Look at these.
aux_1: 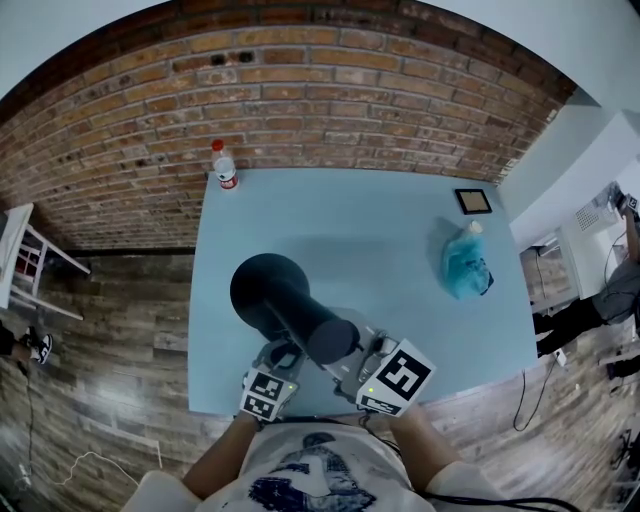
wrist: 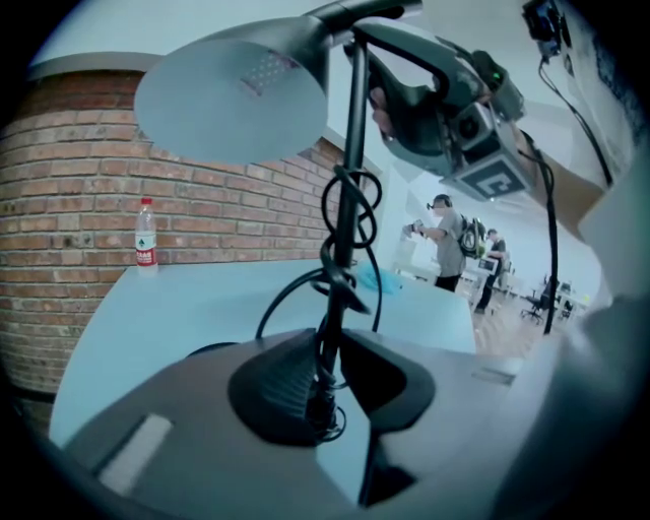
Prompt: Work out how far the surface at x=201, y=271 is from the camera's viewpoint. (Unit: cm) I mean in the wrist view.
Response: 44.4 centimeters

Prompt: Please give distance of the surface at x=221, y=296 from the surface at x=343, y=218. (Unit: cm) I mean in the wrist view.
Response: 39.3 centimeters

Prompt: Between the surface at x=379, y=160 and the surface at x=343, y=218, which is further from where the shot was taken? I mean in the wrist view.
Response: the surface at x=379, y=160

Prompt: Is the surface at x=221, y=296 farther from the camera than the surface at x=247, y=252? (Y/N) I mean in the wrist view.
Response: N

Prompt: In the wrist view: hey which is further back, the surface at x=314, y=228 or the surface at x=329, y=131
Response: the surface at x=314, y=228

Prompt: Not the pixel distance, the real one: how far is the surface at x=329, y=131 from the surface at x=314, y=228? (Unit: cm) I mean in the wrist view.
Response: 51.4 centimeters

